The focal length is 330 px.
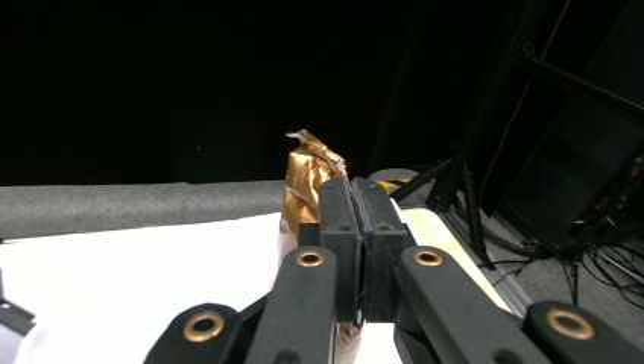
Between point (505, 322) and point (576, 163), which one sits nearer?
point (505, 322)

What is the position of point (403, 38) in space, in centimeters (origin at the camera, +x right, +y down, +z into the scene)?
(29.5, -51.7, 118.7)

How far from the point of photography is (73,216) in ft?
3.751

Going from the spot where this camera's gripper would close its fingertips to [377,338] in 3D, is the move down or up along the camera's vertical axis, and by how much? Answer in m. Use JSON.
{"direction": "down", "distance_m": 0.121}

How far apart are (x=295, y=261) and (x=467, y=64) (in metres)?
1.472

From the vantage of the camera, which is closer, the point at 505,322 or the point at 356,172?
the point at 505,322

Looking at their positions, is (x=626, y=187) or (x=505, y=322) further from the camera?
(x=626, y=187)

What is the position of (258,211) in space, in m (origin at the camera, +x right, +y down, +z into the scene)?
(-0.250, 0.120, 1.322)

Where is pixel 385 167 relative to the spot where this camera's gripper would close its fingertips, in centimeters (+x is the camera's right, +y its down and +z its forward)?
(29.2, -7.4, 145.5)

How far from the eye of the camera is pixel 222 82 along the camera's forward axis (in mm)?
1101

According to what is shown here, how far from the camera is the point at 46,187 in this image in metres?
1.216

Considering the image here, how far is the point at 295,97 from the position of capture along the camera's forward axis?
1.211 meters

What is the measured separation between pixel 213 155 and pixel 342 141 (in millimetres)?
525

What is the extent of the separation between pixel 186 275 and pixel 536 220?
4.929ft

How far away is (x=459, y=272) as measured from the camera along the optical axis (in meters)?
0.065

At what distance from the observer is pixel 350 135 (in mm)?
1389

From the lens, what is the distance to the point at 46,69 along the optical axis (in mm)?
948

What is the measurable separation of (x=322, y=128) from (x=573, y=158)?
3.113 feet

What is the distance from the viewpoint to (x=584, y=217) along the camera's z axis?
1.349 meters

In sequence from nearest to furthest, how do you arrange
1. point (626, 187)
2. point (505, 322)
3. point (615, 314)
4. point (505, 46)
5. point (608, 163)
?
point (505, 322) < point (505, 46) < point (608, 163) < point (615, 314) < point (626, 187)

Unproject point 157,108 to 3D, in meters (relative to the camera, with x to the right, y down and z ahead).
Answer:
(-0.547, -0.245, 1.096)

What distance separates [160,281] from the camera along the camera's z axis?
13.63 inches

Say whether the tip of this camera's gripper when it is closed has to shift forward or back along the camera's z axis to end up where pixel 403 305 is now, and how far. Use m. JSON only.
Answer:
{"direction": "back", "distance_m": 0.039}

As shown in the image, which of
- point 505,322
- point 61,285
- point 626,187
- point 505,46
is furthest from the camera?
point 626,187

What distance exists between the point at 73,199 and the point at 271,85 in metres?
0.834

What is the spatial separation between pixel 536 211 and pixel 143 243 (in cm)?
151.5

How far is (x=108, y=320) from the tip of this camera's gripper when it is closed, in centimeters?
31.0
